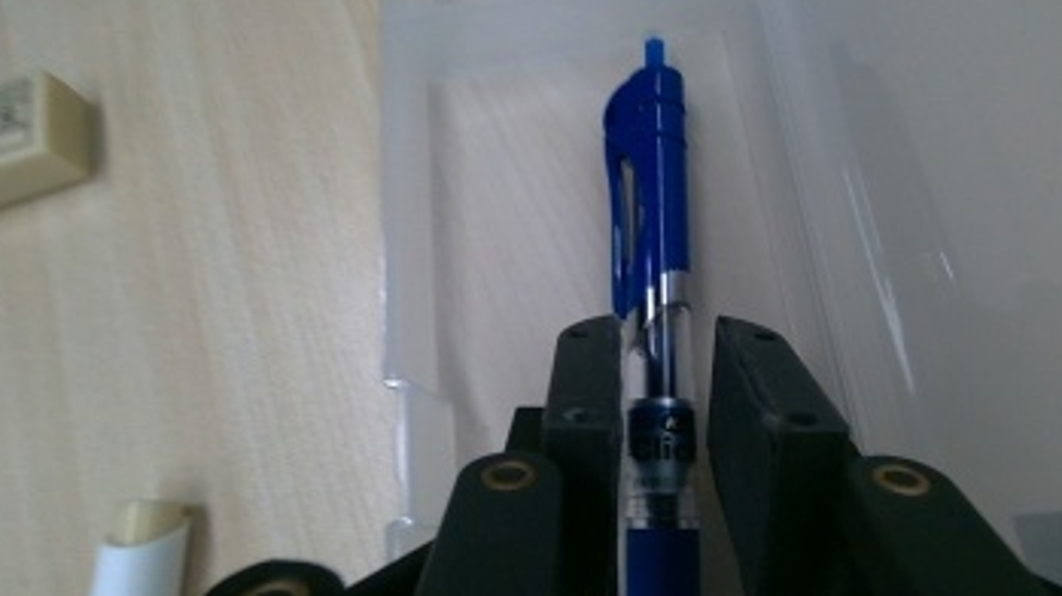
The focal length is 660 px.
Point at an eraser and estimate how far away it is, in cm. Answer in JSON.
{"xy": [22, 120], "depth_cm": 14.0}
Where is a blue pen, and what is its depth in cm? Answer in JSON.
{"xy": [646, 104], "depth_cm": 10.8}
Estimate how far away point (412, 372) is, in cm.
12.7
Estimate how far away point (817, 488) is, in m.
0.066
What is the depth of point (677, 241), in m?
0.098
